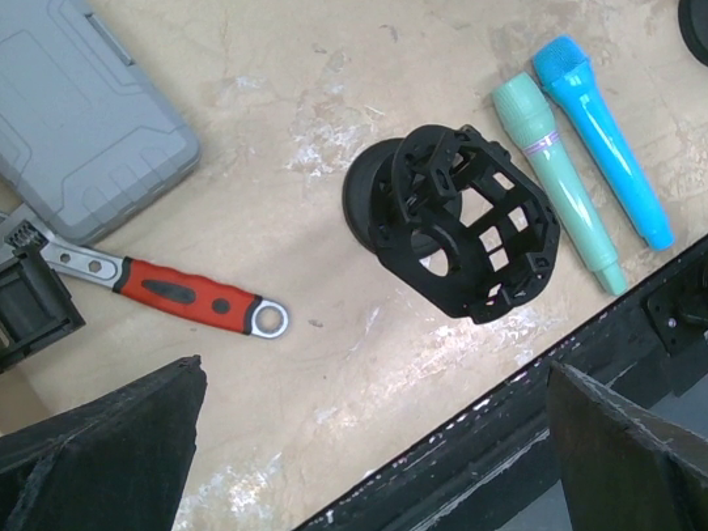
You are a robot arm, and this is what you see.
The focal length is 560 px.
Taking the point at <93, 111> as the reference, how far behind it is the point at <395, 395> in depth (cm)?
Approximately 8.9 centimeters.

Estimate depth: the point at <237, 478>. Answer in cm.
Approximately 47.0 centimeters.

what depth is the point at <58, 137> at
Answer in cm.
Approximately 40.8 centimeters.

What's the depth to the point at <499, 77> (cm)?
Approximately 53.9 centimeters.

